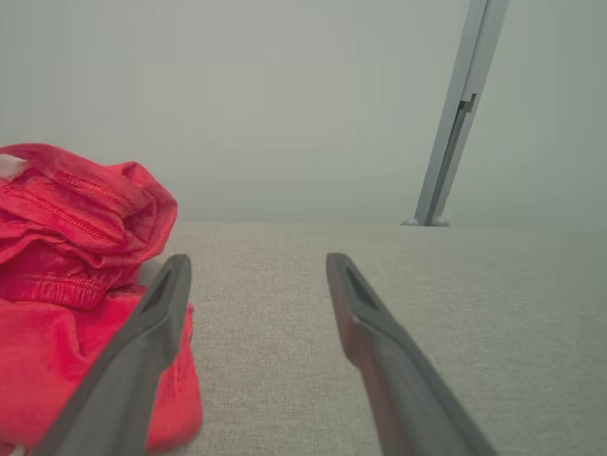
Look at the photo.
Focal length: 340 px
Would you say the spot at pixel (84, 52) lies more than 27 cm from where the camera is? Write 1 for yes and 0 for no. 1
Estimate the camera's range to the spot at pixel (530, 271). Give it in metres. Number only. 0.385
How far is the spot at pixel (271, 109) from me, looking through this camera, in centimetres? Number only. 66.2
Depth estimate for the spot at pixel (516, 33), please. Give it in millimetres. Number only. 648
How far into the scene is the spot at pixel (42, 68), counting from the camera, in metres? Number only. 0.578
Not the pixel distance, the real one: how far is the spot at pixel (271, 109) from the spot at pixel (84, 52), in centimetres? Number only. 35.2
